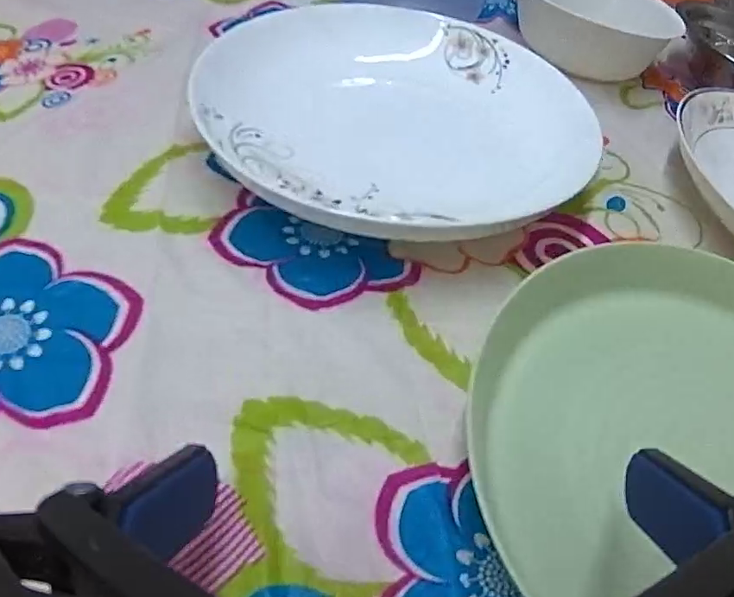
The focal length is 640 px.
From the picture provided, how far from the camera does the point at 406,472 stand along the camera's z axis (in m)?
0.180

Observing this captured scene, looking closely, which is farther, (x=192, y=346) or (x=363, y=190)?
(x=363, y=190)

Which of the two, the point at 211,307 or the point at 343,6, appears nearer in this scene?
the point at 211,307

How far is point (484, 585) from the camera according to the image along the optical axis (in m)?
0.158

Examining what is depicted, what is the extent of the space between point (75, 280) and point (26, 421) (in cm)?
5.7

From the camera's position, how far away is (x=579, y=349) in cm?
21.6

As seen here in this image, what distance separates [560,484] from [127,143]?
8.78 inches

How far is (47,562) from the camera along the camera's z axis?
0.085 m

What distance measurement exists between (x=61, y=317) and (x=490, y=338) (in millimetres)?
141

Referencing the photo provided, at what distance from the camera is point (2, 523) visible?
0.086 meters

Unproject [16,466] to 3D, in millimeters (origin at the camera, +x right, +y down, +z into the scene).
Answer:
(-103, 48, 163)

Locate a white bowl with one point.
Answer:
[591, 17]

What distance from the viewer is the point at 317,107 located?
0.292 m

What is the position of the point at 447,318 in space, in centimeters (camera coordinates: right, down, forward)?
(2.8, 0.7, 22.1)

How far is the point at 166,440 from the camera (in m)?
0.177

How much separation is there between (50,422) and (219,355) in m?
0.058

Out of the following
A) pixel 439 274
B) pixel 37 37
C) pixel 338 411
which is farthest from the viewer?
pixel 37 37

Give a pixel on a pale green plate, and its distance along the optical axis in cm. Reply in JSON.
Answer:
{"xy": [686, 397], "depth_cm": 20.8}

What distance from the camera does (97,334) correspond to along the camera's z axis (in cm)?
19.8
